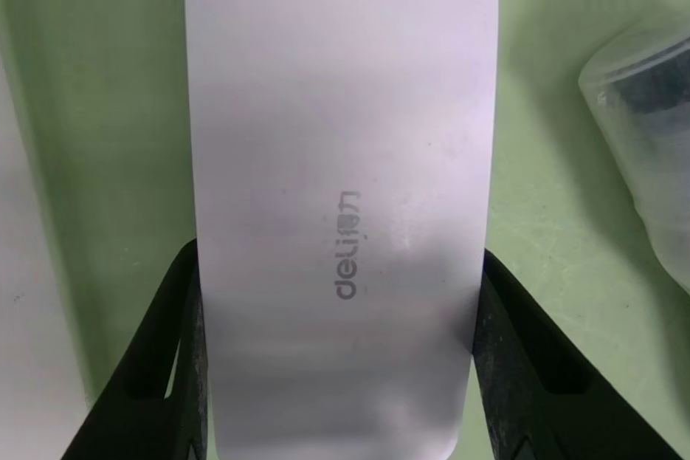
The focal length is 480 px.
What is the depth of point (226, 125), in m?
0.104
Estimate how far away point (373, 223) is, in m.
0.108
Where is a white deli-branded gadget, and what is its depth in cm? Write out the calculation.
Location: (342, 86)
Edges: (198, 242), (483, 242)
Span in the image = 483 - 198 = 285 px
Real span ≈ 6.6 cm
Depth = focal length × real span / span in the image = 480 × 6.6 / 285 = 11.1 cm
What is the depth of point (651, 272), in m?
0.138
